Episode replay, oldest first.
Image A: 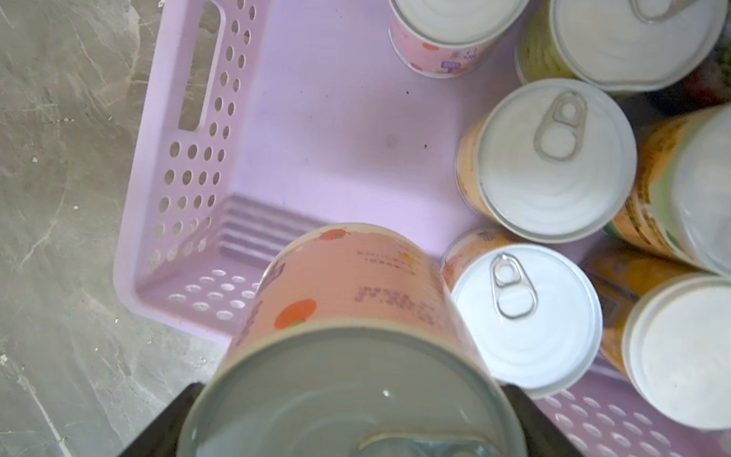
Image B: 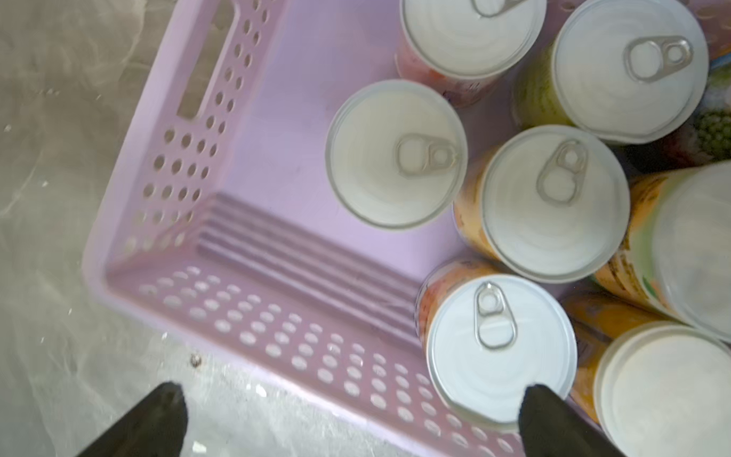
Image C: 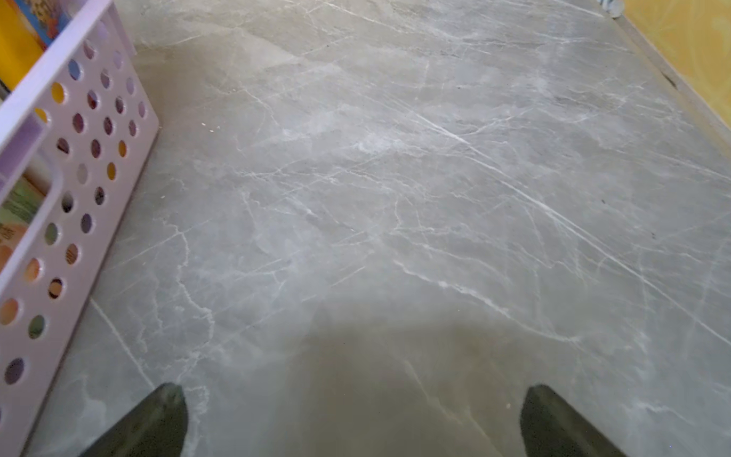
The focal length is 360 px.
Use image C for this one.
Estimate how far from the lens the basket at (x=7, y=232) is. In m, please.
0.119
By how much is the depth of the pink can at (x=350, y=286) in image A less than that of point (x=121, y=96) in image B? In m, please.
0.163
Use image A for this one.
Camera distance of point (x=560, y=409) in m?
0.218
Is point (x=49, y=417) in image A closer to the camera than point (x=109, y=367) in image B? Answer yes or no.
no
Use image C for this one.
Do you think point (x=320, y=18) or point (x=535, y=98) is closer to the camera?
point (x=535, y=98)
